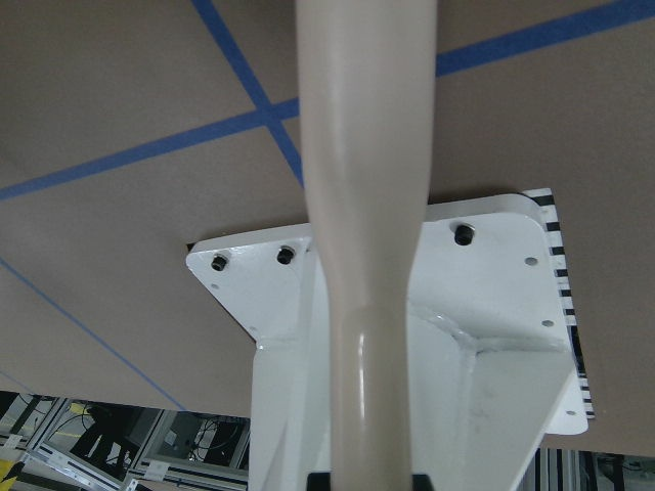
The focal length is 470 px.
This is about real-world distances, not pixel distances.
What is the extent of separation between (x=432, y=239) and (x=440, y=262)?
1.9 cm

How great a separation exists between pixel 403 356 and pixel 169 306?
38.0 cm

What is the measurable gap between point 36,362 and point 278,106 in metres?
0.70

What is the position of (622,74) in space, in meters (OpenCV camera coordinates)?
(0.120, -0.069, 0.192)

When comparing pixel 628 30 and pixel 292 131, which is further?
pixel 292 131

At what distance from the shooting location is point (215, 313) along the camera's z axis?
1.467 ft

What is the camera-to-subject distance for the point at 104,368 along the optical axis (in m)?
0.66

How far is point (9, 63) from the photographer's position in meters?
0.29

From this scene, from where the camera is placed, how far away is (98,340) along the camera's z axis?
1.920ft

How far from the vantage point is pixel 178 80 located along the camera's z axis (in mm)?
260

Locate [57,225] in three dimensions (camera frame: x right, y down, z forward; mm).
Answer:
(-237, -16, 413)

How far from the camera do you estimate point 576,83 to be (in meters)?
0.20

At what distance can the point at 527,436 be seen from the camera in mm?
283

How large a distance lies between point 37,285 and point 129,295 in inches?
5.20

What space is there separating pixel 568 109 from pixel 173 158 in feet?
0.75

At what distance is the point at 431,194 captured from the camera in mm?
267

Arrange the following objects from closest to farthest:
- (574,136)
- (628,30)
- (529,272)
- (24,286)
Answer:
(628,30), (574,136), (529,272), (24,286)

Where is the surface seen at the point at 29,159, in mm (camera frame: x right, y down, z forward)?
(-224, -64, 353)

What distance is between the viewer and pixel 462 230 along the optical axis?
0.26 meters

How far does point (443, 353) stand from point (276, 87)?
7.95 inches

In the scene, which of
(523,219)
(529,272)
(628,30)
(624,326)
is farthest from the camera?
(624,326)

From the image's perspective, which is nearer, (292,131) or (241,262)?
(292,131)
